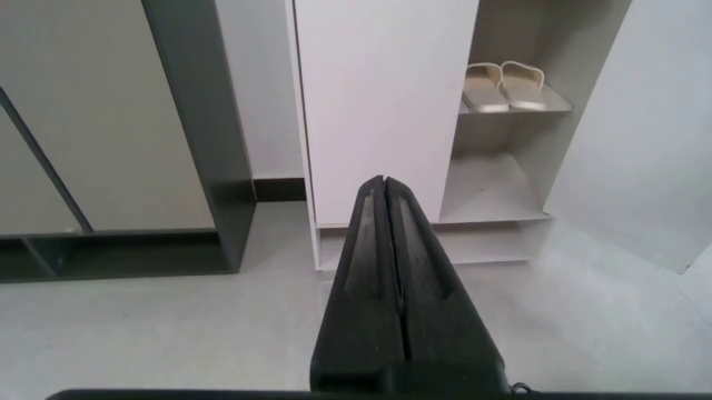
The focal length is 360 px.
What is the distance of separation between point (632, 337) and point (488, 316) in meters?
0.278

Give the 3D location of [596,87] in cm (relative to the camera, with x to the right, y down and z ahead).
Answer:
(38.2, -18.4, 57.3)

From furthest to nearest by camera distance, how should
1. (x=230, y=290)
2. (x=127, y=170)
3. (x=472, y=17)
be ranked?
(x=230, y=290) > (x=127, y=170) > (x=472, y=17)

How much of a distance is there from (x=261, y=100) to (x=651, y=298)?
3.120 ft

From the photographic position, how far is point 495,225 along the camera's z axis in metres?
0.880

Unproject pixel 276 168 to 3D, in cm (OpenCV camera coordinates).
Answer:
(-19.7, -9.6, 96.7)

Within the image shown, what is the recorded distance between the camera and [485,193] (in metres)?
0.813

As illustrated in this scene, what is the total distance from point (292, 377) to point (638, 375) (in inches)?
24.82

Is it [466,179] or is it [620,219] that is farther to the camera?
[466,179]

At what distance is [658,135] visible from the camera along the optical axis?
0.559m

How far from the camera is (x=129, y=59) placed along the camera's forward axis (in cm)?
51.8

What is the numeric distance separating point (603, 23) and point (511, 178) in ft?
1.159

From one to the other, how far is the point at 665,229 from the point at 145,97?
2.808ft

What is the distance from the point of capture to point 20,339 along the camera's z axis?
72.7 centimetres

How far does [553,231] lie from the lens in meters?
0.807

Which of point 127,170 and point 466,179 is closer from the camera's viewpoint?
point 127,170

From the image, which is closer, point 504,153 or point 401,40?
point 401,40

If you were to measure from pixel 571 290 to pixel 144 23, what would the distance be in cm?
91.3

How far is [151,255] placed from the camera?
821mm

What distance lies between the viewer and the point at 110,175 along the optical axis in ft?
2.108

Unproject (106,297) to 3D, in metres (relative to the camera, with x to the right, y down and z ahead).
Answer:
(-0.523, 0.196, 0.789)

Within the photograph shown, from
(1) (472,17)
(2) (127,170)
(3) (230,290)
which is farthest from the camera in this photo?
(3) (230,290)

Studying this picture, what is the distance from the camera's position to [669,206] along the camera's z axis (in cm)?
59.1
